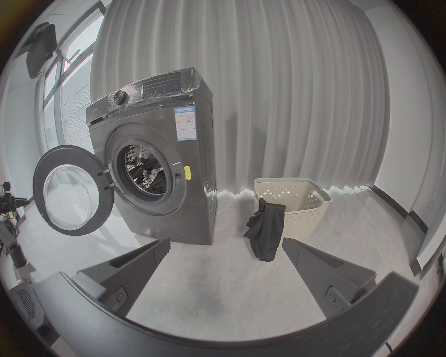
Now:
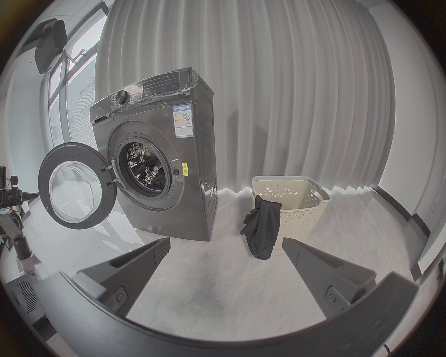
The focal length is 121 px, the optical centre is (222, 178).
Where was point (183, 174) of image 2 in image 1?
[185, 178]
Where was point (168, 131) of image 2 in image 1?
[170, 133]
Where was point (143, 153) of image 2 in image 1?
[141, 156]
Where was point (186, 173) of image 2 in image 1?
[188, 177]
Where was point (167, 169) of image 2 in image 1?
[168, 173]
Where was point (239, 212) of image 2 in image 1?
[240, 214]
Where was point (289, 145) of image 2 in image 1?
[288, 147]
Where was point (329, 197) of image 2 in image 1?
[330, 198]
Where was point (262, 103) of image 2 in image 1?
[261, 105]
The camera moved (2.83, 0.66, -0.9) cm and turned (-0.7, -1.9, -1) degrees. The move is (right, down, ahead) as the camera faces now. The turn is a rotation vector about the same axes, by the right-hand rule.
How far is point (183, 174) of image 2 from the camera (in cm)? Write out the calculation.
Same point in image 1: (185, 178)
Lens distortion: small
Corrected for the turn = (185, 178) rotated by (0.7, 1.9, 1) degrees = (189, 176)
Shift in x = 189 - 183 = 6 px, too small to triangulate
Depth by eye ≈ 46.6 cm
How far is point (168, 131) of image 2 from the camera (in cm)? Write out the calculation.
Same point in image 1: (170, 133)
Lens distortion: too large to triangulate
Depth by eye ≈ 38.9 cm
